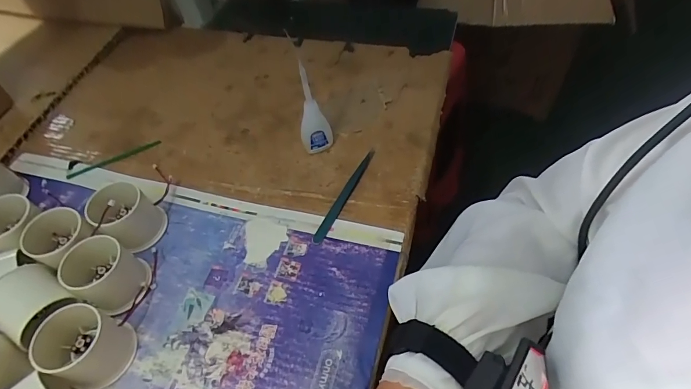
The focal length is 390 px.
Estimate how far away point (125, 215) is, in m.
0.353
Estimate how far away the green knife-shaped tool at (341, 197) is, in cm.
40.8
